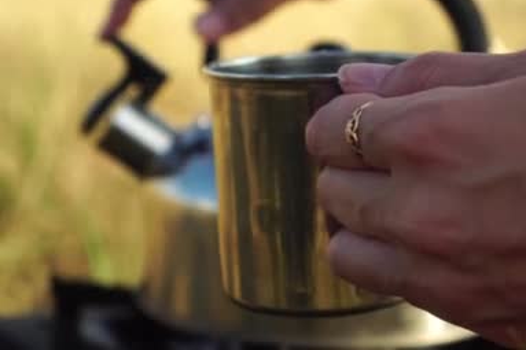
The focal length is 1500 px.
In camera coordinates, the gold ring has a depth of fifty centimetres.
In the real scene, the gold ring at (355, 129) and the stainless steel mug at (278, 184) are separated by six centimetres, point to point.
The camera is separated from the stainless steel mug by fifty-four centimetres.
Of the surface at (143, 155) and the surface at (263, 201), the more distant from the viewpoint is the surface at (143, 155).
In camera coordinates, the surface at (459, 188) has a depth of forty-eight centimetres.
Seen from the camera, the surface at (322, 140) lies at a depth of fifty-one centimetres.
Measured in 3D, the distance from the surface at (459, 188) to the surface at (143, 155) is thirty-six centimetres.
